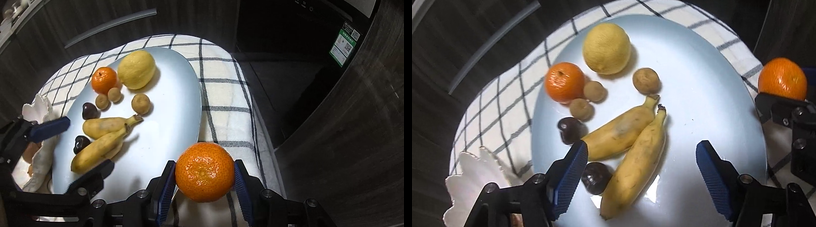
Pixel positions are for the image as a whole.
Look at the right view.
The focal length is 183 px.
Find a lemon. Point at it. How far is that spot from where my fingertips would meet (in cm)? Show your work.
Where the fingertips would meet: pixel (640, 142), depth ≈ 13.1 cm
Lemon: pixel (606, 48), depth ≈ 17.7 cm
Forward = object depth - fingertip depth = 17.7 - 13.1 = 4.6 cm
Right of the fingertips ≈ -3.5 cm
Down from the fingertips ≈ -8.3 cm
Straight-line distance = √(forward² + right² + down²) = √(4.6² + (-3.5)² + (-8.3)²) = 10.1 cm
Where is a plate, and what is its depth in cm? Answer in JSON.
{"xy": [702, 101], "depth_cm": 17.7}
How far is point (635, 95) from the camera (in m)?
0.198
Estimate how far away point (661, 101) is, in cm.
18.8
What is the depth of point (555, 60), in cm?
22.3
